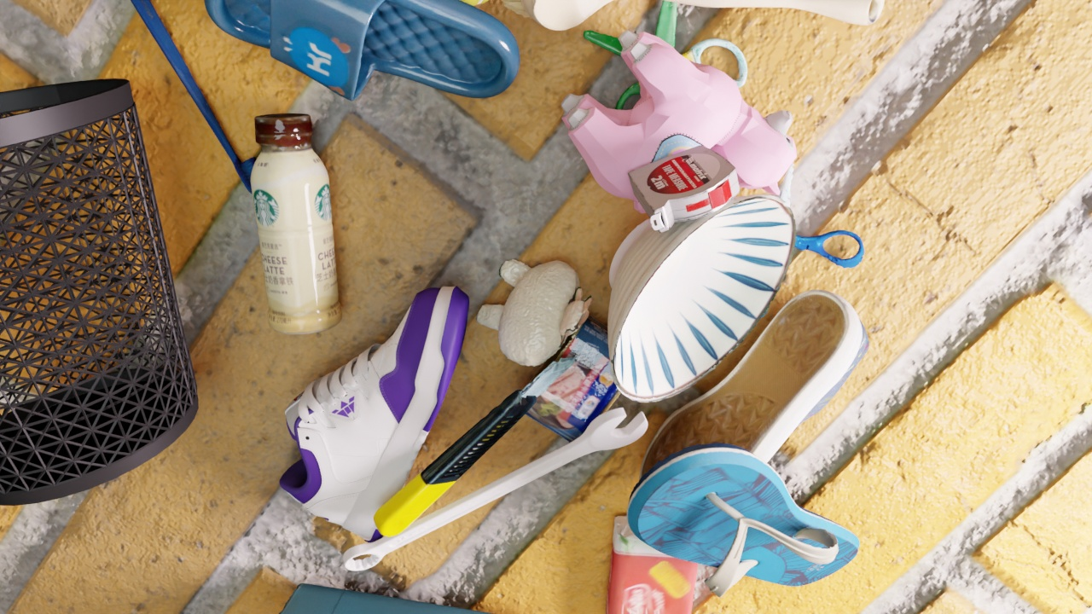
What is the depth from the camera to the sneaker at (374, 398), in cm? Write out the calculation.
Edge pixels: (443, 287), (330, 522)
True size across the line of sight ≈ 20.9 cm
Size in the image = √((443 - 330)² + (522 - 287)²) = 261 px
Focal length ≈ 780 px
Distance = focal length · true size / size in the image = 780 · 20.9 / 261 = 62.5 cm
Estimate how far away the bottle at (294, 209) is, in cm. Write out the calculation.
Edge pixels: (282, 113), (307, 334)
True size across the line of sight ≈ 16.8 cm
Size in the image = √((307 - 282)² + (334 - 113)²) = 222 px
Distance = focal length · true size / size in the image = 780 · 16.8 / 222 = 59.0 cm
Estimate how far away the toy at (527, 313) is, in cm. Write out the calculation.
Edge pixels: (477, 314), (588, 314)
True size across the line of sight ≈ 8.6 cm
Size in the image = 588 - 477 = 111 px
Distance = focal length · true size / size in the image = 780 · 8.6 / 111 = 60.4 cm
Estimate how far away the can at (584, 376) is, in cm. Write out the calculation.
Edge pixels: (605, 329), (545, 427)
True size across the line of sight ≈ 9.3 cm
Size in the image = √((605 - 545)² + (427 - 329)²) = 115 px
Distance = focal length · true size / size in the image = 780 · 9.3 / 115 = 63.1 cm
